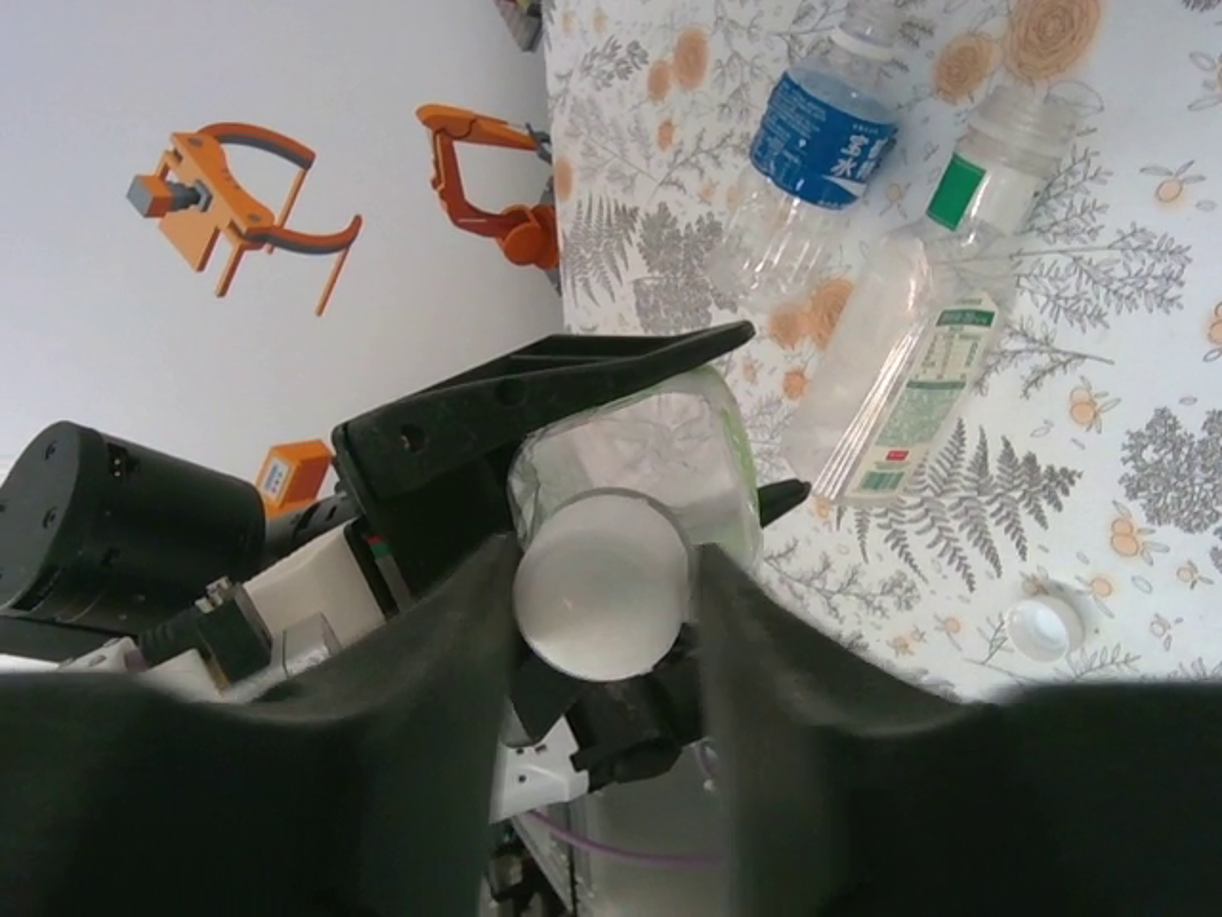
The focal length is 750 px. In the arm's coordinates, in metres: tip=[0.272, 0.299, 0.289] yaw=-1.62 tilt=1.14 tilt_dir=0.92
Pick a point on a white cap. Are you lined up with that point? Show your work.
White cap: pixel (602, 583)
Going straight down, the gripper lands: right of the picture
Gap right in the picture ≈ 0.012 m (measured parallel to the ground, though from here the point appears left of the landing spot)
Gap up in the picture ≈ 0.001 m
Picture right, in the arm's axes = (cos(yaw), sin(yaw)) = (cos(-1.62), sin(-1.62)) = (-0.049, -0.999)
Picture up, in the arm's axes = (-sin(yaw), cos(yaw)) = (0.999, -0.049)
Move = gap right × picture right + gap up × picture up = 0.012 × (-0.049, -0.999) + 0.001 × (0.999, -0.049) = (0.000, -0.012) m
New position = tip + move = (0.272, 0.299) + (0.000, -0.012) = (0.272, 0.287) m
Distance to move = √(0.000² + (-0.012)²) = 0.012 m
Lined up (within 0.02 m)? 0.012 < 0.02, so yes
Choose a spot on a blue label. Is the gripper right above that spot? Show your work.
Blue label: pixel (825, 134)
Going straight down, the gripper lands: right of the picture
Gap right in the picture ≈ -0.174 m
Gap up in the picture ≈ 0.099 m
Picture right, in the arm's axes = (cos(yaw), sin(yaw)) = (cos(-1.62), sin(-1.62)) = (-0.049, -0.999)
Picture up, in the arm's axes = (-sin(yaw), cos(yaw)) = (0.999, -0.049)
Move = gap right × picture right + gap up × picture up = -0.174 × (-0.049, -0.999) + 0.099 × (0.999, -0.049) = (0.107, 0.169) m
New position = tip + move = (0.272, 0.299) + (0.107, 0.169) = (0.379, 0.468) m
Distance to move = √(0.107² + 0.169²) = 0.200 m
Lined up (within 0.02 m)? 0.200 ≥ 0.02, so no
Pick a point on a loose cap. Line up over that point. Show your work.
Loose cap: pixel (1047, 623)
Going straight down, the gripper lands: right of the picture
Gap right in the picture ≈ -0.050 m
Gap up in the picture ≈ -0.120 m
Picture right, in the arm's axes = (cos(yaw), sin(yaw)) = (cos(-1.62), sin(-1.62)) = (-0.049, -0.999)
Picture up, in the arm's axes = (-sin(yaw), cos(yaw)) = (0.999, -0.049)
Move = gap right × picture right + gap up × picture up = -0.050 × (-0.049, -0.999) + (-0.120) × (0.999, -0.049) = (-0.117, 0.056) m
New position = tip + move = (0.272, 0.299) + (-0.117, 0.056) = (0.155, 0.355) m
Distance to move = √((-0.117)² + 0.056²) = 0.130 m
Lined up before the move (within 0.02 m)? 0.130 ≥ 0.02, so no
